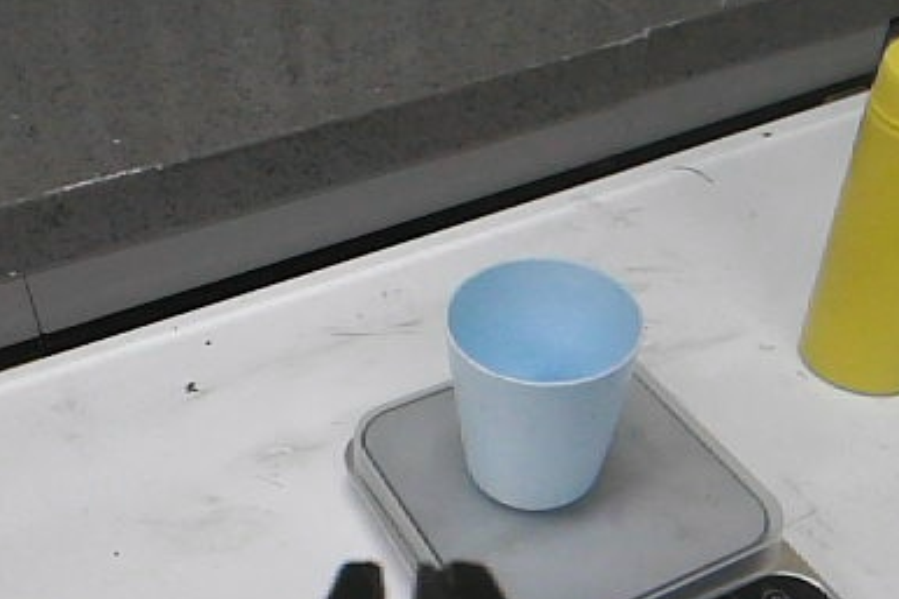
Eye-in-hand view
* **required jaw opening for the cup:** 2.5 inches.
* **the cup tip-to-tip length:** 3.9 inches.
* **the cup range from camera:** 18.4 inches.
